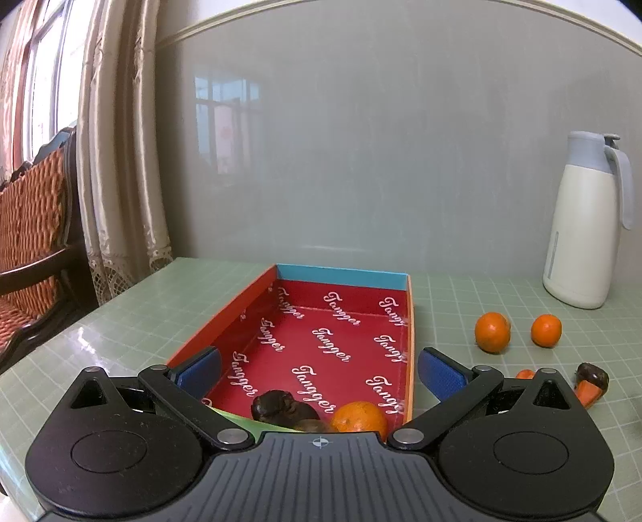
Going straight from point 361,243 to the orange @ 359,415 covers 39 cm.
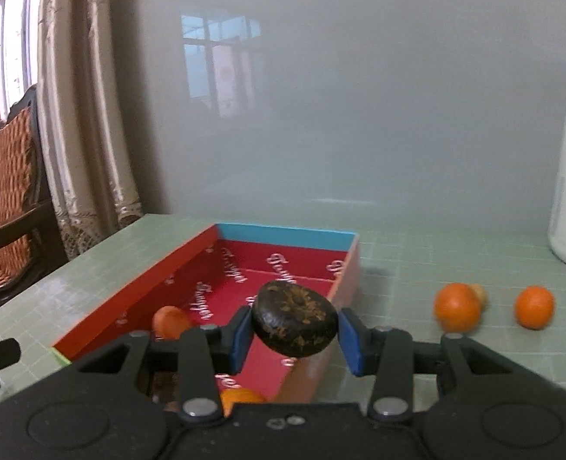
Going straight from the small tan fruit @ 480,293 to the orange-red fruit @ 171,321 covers 27 cm.
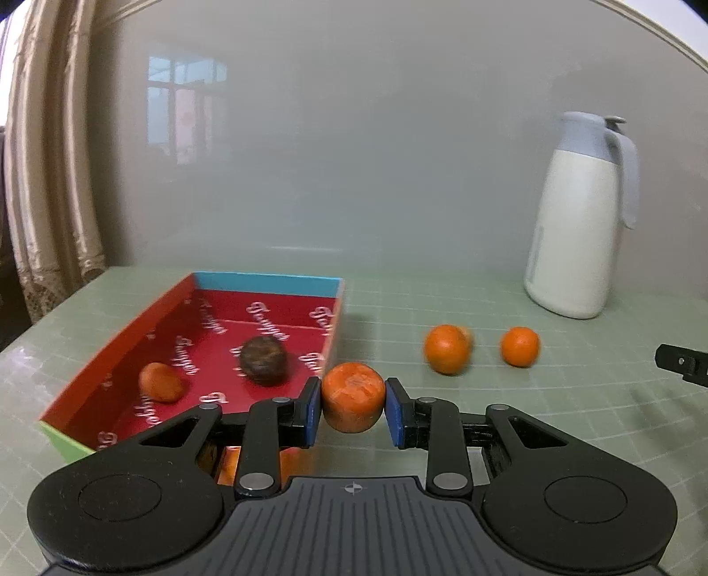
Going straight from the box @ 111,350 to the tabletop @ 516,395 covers 33 cm.
